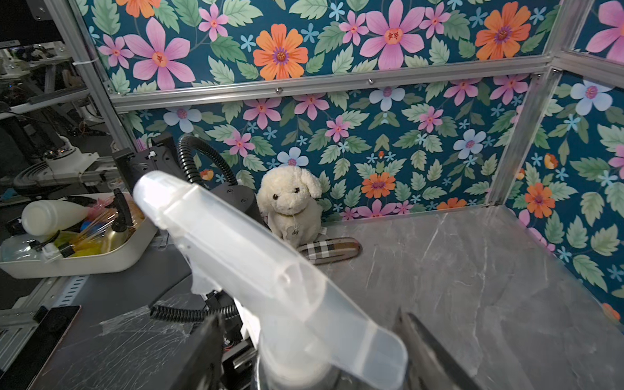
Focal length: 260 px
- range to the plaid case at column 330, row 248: 696 mm.
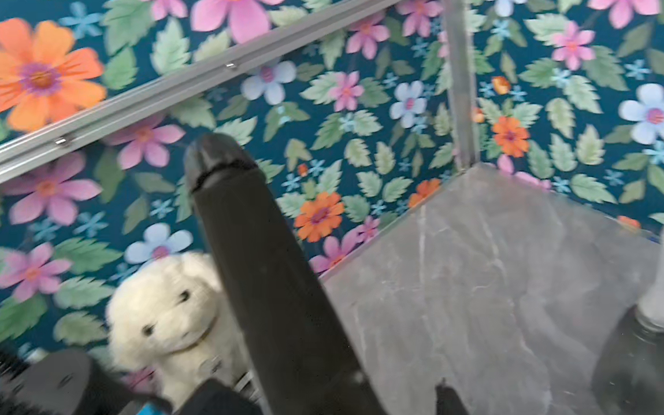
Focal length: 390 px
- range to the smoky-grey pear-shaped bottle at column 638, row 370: 386 mm.
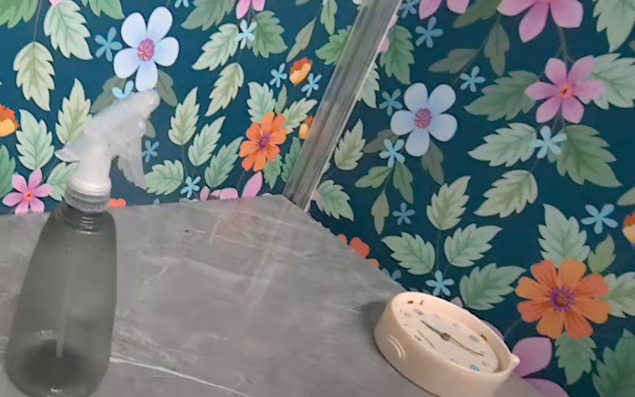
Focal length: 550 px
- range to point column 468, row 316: 689 mm.
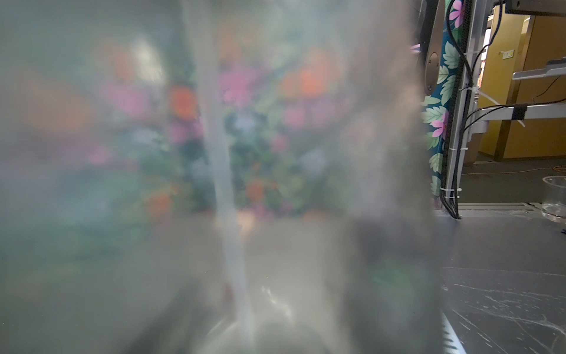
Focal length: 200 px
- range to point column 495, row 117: 506 mm.
